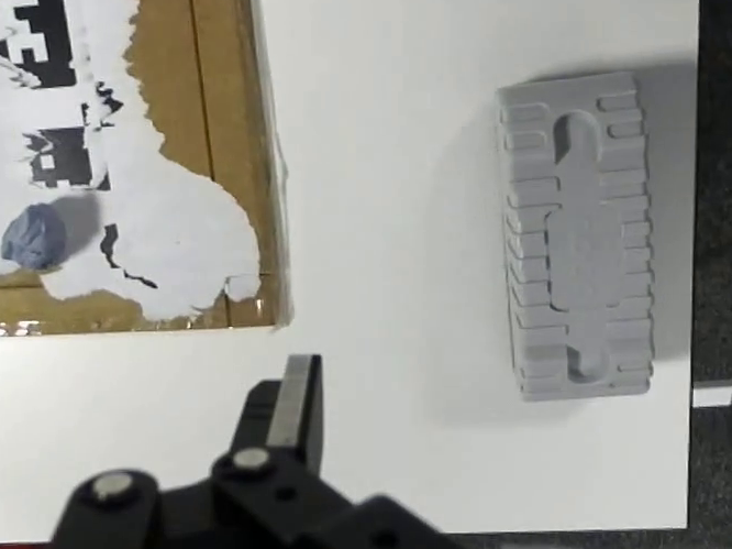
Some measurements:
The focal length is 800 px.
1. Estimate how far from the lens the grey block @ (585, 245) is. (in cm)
31.9
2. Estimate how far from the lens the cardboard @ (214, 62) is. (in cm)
36.1
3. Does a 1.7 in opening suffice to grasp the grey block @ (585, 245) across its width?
no
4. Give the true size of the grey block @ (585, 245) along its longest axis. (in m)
0.134
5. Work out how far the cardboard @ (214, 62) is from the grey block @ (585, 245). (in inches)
7.2
